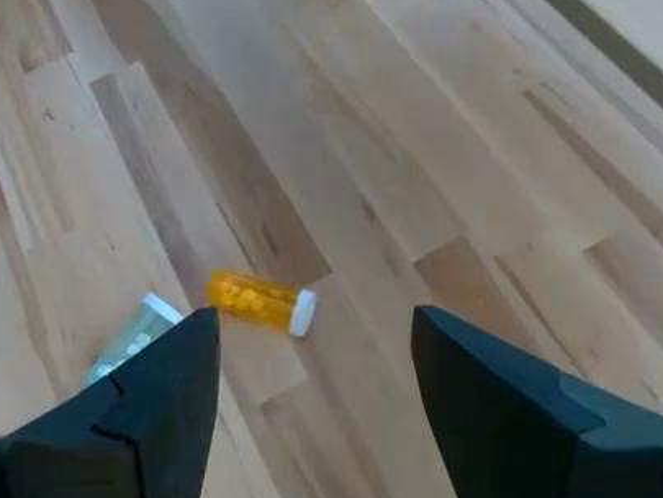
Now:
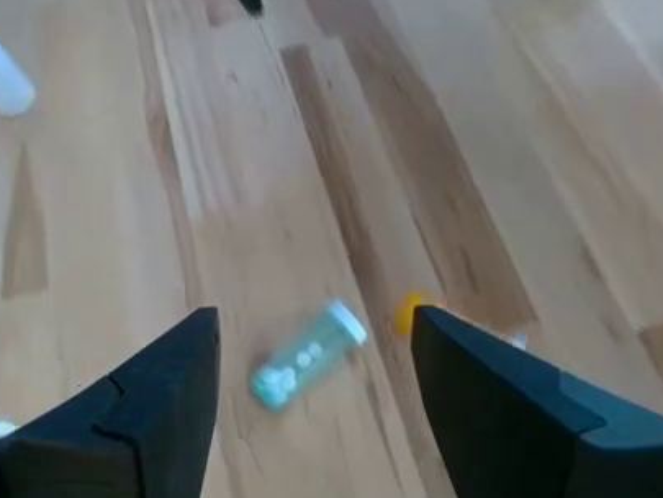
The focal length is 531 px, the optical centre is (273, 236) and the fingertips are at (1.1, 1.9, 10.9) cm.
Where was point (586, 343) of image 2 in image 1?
[372, 282]
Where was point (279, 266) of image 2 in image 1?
[107, 276]
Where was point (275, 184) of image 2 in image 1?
[98, 206]
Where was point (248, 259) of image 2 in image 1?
[79, 277]
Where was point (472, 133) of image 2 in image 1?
[260, 121]
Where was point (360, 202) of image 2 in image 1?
[174, 207]
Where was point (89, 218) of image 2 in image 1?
out of view
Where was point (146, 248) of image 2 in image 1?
out of view
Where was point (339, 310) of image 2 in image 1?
[152, 300]
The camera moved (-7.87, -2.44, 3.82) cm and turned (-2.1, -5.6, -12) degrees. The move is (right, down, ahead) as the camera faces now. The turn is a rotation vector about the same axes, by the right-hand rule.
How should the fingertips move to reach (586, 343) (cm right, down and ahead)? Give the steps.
Same point in image 1: (372, 282)
Lens distortion: small
Corrected for the turn = (372, 282) rotated by (2.1, 5.6, 12) degrees = (416, 289)
Parallax in x = 416 - 586 = -170 px
Pixels from centre = 416 - 273 = 143 px
Depth = (focal length · move right - pixels from centre · move ahead) / parallax = (531 · (-7.87) - 143 · 3.82) / (-170) = (-4178.97 - 546.26) / (-170) = -4725.23 / (-170) = 27.8 cm
Right of the camera ≈ 16.6 cm
Down from the camera ≈ 5.6 cm
Offset = (right, down, depth) - fingertips = (16.6, 5.6, 27.8) - (1.1, 1.9, 10.9) = (15.5, 3.7, 16.9) cm
Between the fingers? no
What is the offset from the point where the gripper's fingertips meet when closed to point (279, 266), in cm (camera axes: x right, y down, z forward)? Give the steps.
Same point in image 1: (107, 276)
Lens distortion: small
Corrected for the turn = (107, 276) rotated by (2.1, 5.6, 12) degrees = (160, 227)
Parallax in x = 160 - 279 = -119 px
Pixels from centre = 160 - 273 = -113 px
Depth = (focal length · move right - pixels from centre · move ahead) / parallax = (531 · (-7.87) - (-113) · 3.82) / (-119) = (-4178.97 - (-431.66)) / (-119) = -3747.31 / (-119) = 31.5 cm
Right of the camera = (x - centre x) · depth / focal length = (279 - 273) · 31.5 / 531 = 0.4 cm
Down from the camera = (y - centre y) · depth / focal length = (266 - 236) · 31.5 / 531 = 1.8 cm
Offset = (right, down, depth) - fingertips = (0.4, 1.8, 31.5) - (1.1, 1.9, 10.9) = (-0.7, -0.1, 20.6) cm
Between the fingers? no
